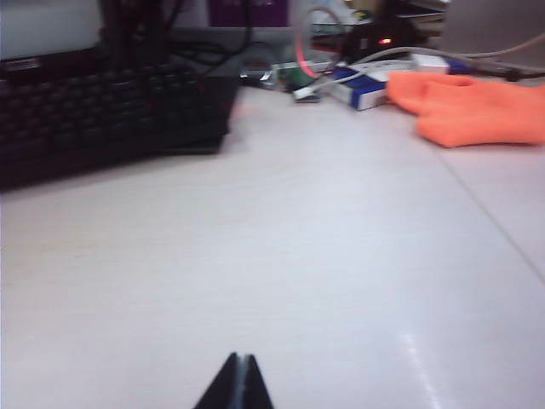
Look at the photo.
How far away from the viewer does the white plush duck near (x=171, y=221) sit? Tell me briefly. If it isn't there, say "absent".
absent
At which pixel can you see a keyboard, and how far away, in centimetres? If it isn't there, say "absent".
(x=102, y=111), 39.1 centimeters
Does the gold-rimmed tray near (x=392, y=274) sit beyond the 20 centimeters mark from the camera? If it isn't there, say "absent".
absent
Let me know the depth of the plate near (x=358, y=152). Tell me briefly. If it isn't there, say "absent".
absent
